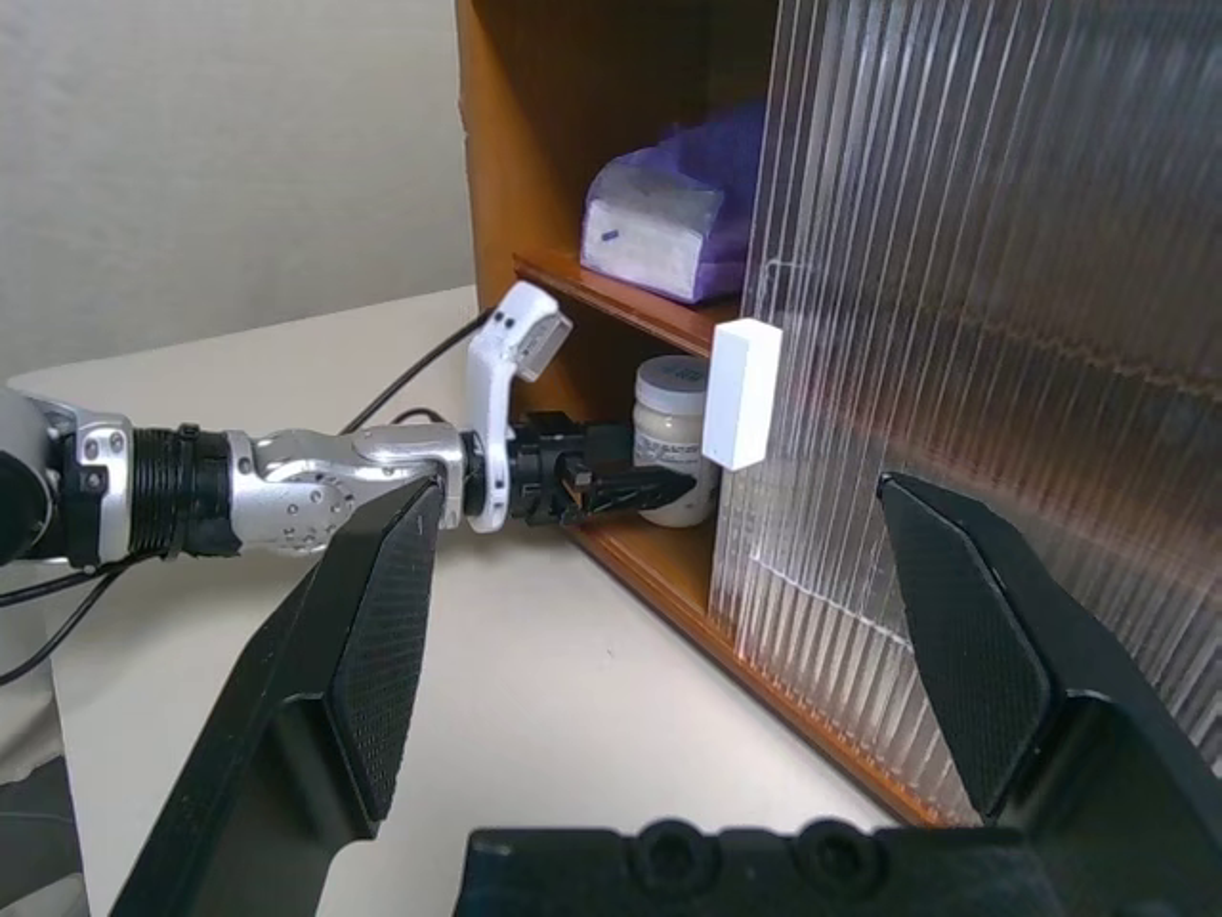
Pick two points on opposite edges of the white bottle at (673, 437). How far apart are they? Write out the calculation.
Physical span ≈ 8.8 cm
Opposite edges: (665, 358), (683, 525)
Apparent span = sqrt((683 - 665)^2 + (525 - 358)^2) = 168 px
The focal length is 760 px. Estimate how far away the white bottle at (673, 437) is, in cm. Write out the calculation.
Distance from the camera = focal length * physical span / apparent span = 760 * 8.8 / 168 = 39.8 cm
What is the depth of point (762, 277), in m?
0.259
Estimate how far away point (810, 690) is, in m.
0.299
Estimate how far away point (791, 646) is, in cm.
30.0
